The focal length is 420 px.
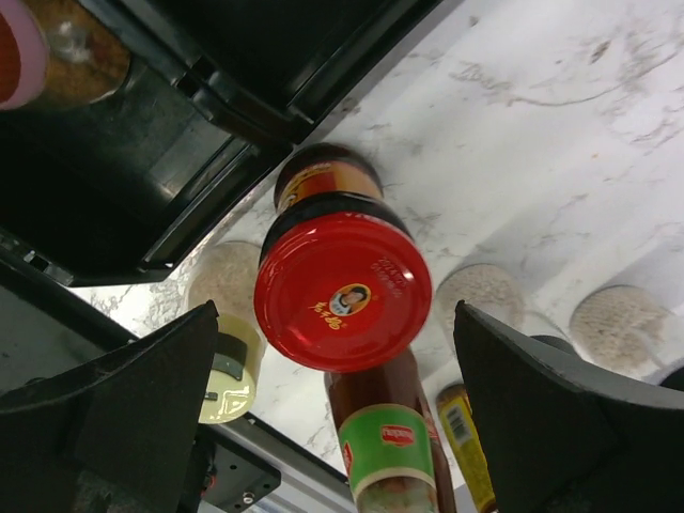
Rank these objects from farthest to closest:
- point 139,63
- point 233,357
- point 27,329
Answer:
point 27,329 → point 139,63 → point 233,357

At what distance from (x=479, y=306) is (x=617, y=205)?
0.421ft

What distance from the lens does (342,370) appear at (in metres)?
0.165

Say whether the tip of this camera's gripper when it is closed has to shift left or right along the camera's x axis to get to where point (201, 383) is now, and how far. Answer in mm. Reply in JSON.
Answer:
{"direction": "left", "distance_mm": 42}

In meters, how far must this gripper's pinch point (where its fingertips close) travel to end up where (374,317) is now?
0.016

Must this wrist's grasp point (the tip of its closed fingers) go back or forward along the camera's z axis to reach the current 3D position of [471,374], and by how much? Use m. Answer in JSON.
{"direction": "back", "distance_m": 0.018}

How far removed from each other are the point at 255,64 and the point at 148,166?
9.0 cm

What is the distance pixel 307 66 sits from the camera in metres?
0.232

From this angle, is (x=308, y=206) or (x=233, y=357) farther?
(x=233, y=357)

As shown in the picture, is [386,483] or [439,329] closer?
[386,483]

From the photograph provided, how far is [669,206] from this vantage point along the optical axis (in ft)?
0.971

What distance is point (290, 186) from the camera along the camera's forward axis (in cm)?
21.6

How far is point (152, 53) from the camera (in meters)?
0.157

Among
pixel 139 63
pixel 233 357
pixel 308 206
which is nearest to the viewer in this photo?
pixel 308 206

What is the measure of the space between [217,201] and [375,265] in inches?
4.92

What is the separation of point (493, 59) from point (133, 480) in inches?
10.32

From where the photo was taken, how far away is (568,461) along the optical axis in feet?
0.251

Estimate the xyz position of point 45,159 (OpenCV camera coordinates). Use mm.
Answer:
(-171, -57, 241)

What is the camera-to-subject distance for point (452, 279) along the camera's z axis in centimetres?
30.3

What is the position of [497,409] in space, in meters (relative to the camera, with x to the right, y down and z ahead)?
(0.042, 0.040, 0.110)

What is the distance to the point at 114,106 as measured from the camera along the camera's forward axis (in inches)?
9.32

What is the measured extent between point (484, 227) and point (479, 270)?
3.2 centimetres

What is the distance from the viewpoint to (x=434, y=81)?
0.246 m

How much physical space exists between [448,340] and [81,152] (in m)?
0.273

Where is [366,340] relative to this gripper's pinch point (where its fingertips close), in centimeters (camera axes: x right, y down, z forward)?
(1.2, 1.1, 1.0)

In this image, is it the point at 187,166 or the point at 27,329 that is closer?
the point at 187,166

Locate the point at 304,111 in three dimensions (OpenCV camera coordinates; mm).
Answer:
(-18, -73, 211)
